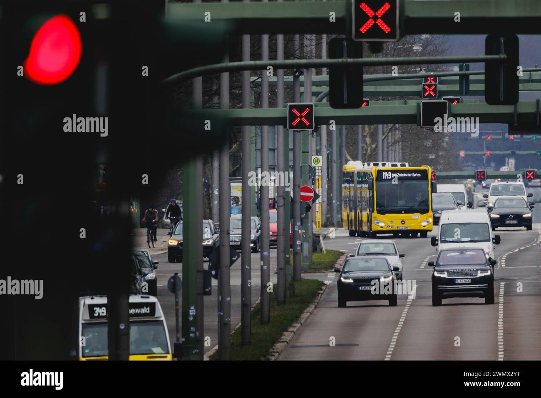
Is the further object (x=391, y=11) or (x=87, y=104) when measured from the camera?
(x=391, y=11)

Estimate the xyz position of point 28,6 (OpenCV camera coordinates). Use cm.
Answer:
(-137, -109, 686)

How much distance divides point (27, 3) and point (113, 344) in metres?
5.19

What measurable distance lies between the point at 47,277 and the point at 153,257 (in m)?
43.2

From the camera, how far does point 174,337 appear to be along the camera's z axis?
2592 cm

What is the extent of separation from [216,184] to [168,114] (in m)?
47.8

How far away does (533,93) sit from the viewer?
4112 centimetres

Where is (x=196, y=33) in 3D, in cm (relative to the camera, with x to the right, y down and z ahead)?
(-57, -128, 933)

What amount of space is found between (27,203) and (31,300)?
1.56 metres

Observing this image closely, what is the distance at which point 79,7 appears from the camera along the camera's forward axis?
22.7ft

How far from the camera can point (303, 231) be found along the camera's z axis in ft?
144

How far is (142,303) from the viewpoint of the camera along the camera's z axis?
59.3ft

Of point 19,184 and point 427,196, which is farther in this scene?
point 427,196

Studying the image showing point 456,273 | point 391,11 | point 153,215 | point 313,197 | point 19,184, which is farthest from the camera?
point 153,215

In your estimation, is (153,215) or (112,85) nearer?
(112,85)

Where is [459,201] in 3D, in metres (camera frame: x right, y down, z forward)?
(11.03, 0.16, 70.75)

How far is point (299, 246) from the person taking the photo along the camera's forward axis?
3719 cm

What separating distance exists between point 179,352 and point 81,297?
190cm

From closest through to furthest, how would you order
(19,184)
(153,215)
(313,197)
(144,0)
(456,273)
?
(19,184)
(144,0)
(456,273)
(313,197)
(153,215)

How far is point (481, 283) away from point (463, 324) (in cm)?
362

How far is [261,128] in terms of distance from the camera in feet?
93.6

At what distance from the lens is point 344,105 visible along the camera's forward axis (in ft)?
43.4

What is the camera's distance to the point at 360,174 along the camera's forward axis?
5753 centimetres
